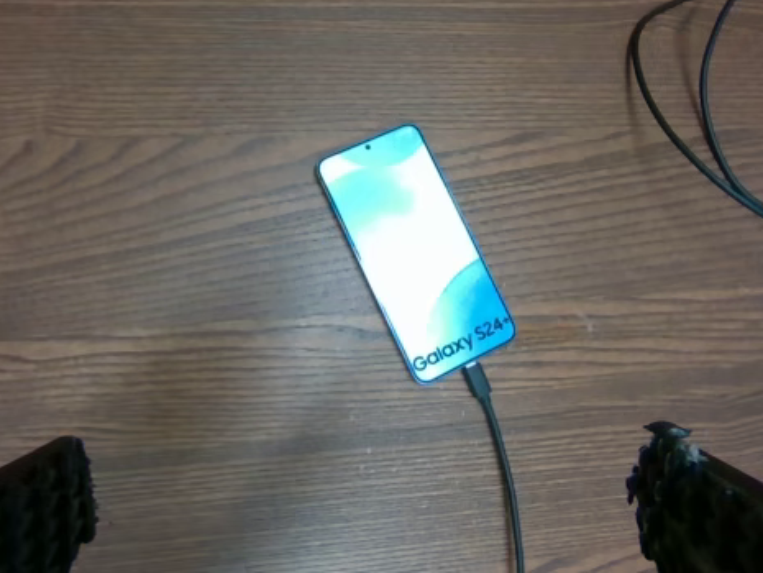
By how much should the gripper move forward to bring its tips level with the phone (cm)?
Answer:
~25.2 centimetres.
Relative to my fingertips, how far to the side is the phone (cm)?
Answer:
Right 3.6 centimetres.
